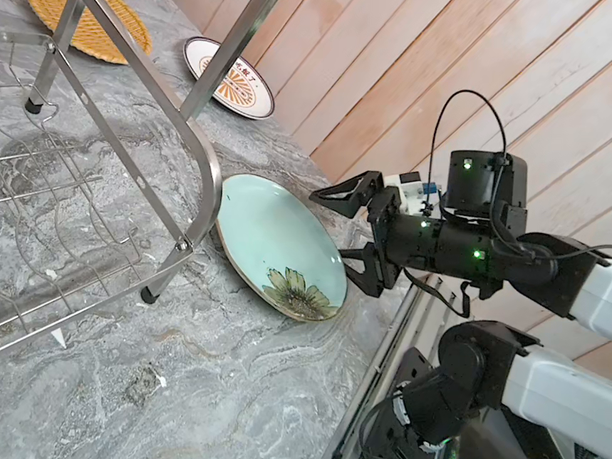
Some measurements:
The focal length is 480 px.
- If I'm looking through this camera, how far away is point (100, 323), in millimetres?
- Approximately 388 millimetres.
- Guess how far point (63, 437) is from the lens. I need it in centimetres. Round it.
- The camera is 32 centimetres from point (63, 437).
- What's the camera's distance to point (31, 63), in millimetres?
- Its depth is about 495 millimetres.
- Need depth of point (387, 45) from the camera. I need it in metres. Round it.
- Depth: 0.80 metres.
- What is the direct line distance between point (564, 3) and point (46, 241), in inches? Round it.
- Straight line: 28 inches.
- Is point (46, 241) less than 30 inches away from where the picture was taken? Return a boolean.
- True
